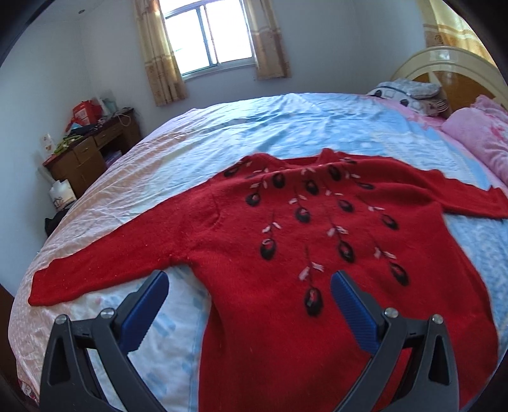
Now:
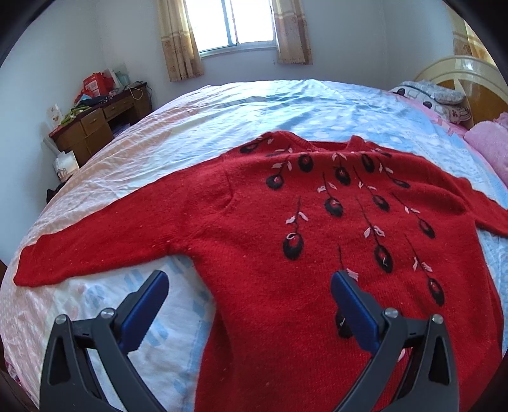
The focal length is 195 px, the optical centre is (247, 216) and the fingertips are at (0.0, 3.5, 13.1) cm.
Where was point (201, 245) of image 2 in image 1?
[196, 255]
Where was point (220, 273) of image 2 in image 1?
[212, 273]
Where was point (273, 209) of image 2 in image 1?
[252, 222]
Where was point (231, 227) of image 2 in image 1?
[219, 239]
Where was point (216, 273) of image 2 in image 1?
[209, 272]
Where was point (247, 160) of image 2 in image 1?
[230, 183]
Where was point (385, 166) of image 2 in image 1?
[352, 173]
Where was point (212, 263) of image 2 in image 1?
[206, 266]
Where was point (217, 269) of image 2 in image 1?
[210, 270]
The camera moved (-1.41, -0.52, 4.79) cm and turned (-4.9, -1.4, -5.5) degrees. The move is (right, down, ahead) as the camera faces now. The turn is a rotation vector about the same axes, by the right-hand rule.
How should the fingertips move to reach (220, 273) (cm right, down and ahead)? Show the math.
In image 1: (212, 273)
Lens distortion: small
Corrected for the turn = (212, 273) rotated by (4.9, 1.4, 5.5) degrees = (213, 252)
Shift in y = 252 - 273 = -21 px
Pixels from centre = 252 - 216 = 36 px
Depth = (focal length * move down - pixels from centre * move ahead) / shift = (195 * (-0.52) - 36 * 4.79) / (-21) = (-101.4 - 172.44) / (-21) = -273.84 / (-21) = 13.0 cm
Right of the camera ≈ -1.9 cm
Down from the camera ≈ 4.0 cm
From the fingertips = (right, down, depth) - fingertips = (-1.9, 4.0, 13.0) - (0.0, 3.5, 13.1) = (-1.9, 0.5, -0.1) cm
Would the fingertips close on that exact spot? yes
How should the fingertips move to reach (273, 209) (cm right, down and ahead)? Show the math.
In image 1: (252, 222)
Lens distortion: small
Corrected for the turn = (252, 222) rotated by (4.9, 1.4, 5.5) degrees = (257, 206)
Shift in x = 257 - 273 = -16 px
Pixels from centre = 257 - 247 = 10 px
Depth = (focal length * move right - pixels from centre * move ahead) / shift = (195 * (-1.41) - 10 * 4.79) / (-16) = (-274.95 - 47.9) / (-16) = -322.85 / (-16) = 20.2 cm
Right of the camera = (x - centre x) * depth / focal length = (273 - 247) * 20.2 / 195 = 2.7 cm
Down from the camera = (y - centre y) * depth / focal length = (209 - 216) * 20.2 / 195 = -0.7 cm
From the fingertips = (right, down, depth) - fingertips = (2.7, -0.7, 20.2) - (0.0, 3.5, 13.1) = (2.7, -4.2, 7.1) cm
Would the fingertips close on that exact spot? no
